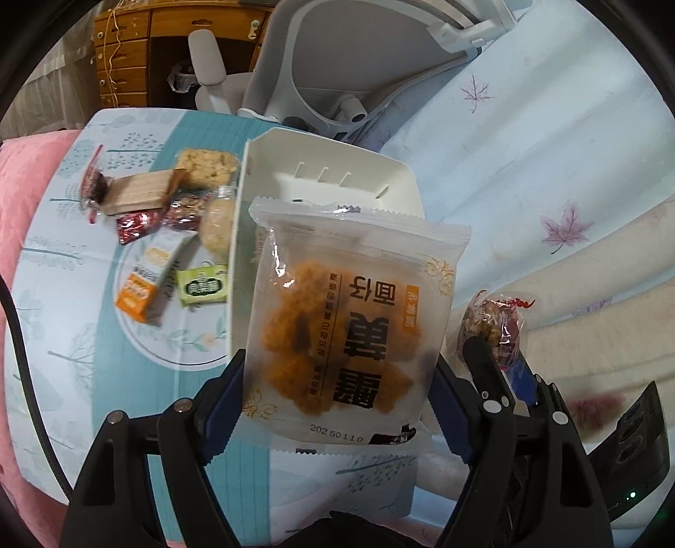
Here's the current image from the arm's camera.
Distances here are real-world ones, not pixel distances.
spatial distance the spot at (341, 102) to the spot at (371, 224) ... 55 cm
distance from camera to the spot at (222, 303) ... 29 cm
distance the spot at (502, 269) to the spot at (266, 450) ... 36 cm
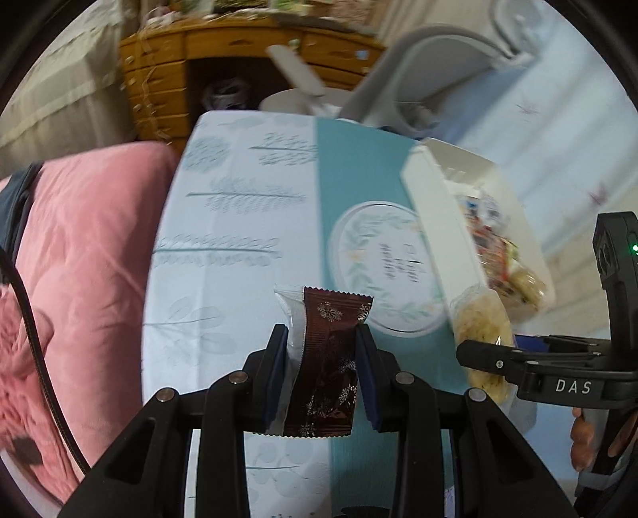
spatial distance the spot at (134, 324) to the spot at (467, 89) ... 111 cm
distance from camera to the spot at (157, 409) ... 5 cm
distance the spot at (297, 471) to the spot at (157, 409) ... 23 cm
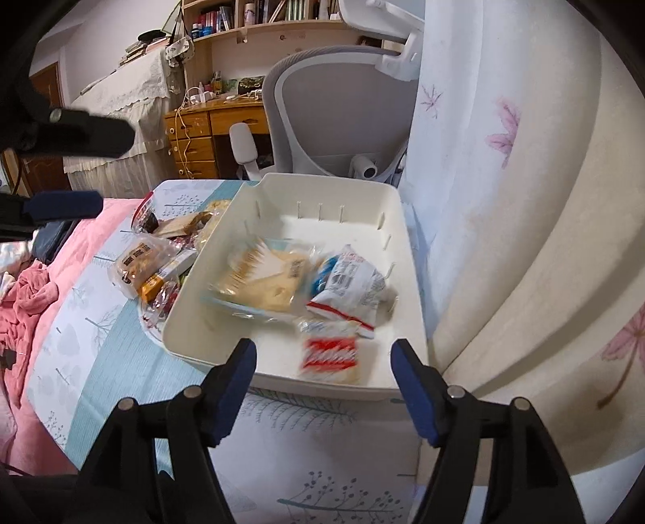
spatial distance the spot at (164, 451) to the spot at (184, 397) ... 24 cm
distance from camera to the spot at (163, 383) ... 24 cm
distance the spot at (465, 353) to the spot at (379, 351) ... 12 cm
